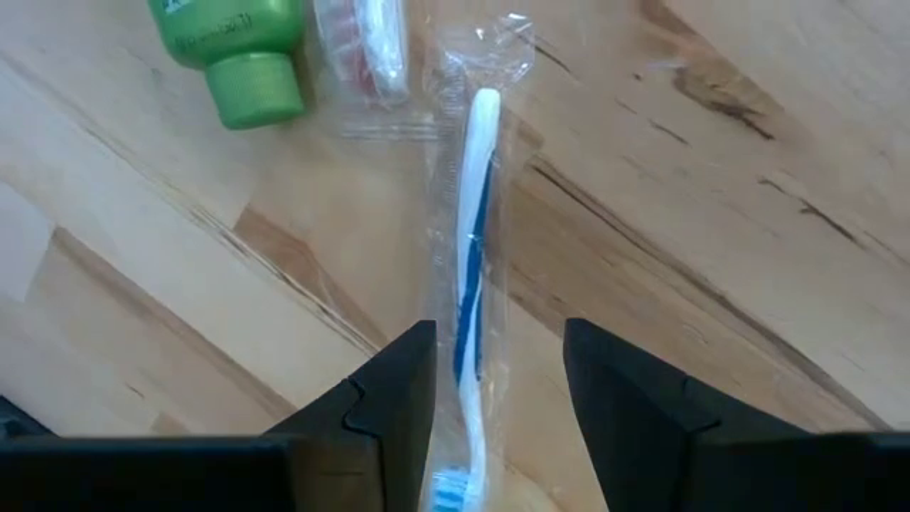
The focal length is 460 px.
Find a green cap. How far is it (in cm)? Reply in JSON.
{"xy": [250, 78], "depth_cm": 11.6}
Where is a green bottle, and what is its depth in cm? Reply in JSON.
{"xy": [232, 37], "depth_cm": 11.2}
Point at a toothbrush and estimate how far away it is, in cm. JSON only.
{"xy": [459, 485], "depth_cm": 15.7}
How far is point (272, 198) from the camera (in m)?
0.150
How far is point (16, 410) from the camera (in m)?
0.196
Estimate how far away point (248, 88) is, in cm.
11.7
